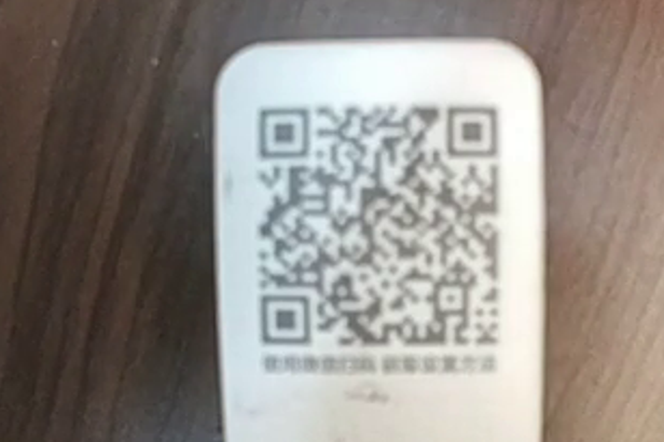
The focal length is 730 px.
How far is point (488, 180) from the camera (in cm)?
7.4
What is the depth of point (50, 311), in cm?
12.5
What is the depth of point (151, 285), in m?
0.12
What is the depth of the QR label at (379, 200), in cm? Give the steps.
Actual span ≈ 2.5 cm
Edge pixels: (379, 106), (379, 346)
Apparent span = 346 − 106 = 240 px
Depth = focal length × actual span / apparent span = 730 × 2.5 / 240 = 7.6 cm
